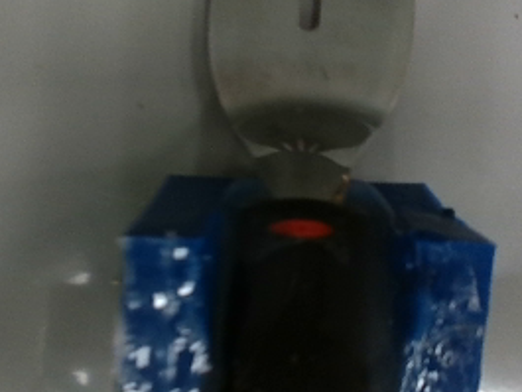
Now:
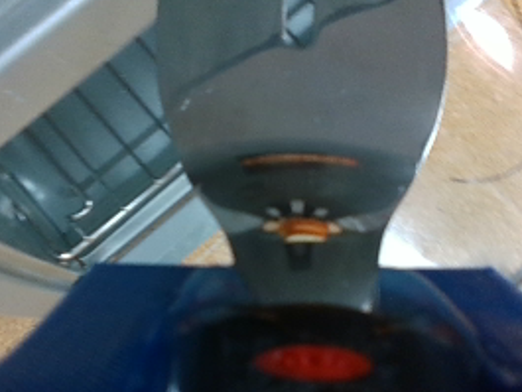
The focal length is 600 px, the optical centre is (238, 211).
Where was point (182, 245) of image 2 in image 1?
out of view
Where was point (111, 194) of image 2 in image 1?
out of view
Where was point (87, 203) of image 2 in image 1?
out of view
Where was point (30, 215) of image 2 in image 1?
out of view
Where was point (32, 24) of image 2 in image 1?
out of view
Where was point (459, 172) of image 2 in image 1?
out of view
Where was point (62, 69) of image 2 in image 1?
out of view
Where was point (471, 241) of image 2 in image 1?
out of view
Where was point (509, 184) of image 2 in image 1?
out of view
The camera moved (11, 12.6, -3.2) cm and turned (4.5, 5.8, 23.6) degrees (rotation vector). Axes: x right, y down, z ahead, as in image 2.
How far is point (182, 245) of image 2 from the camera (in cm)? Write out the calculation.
Same point in image 1: out of view, so can't triangulate
Estimated depth: about 32.6 cm
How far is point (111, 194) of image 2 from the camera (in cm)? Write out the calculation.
Same point in image 1: out of view, so can't triangulate
Estimated depth: about 26.7 cm
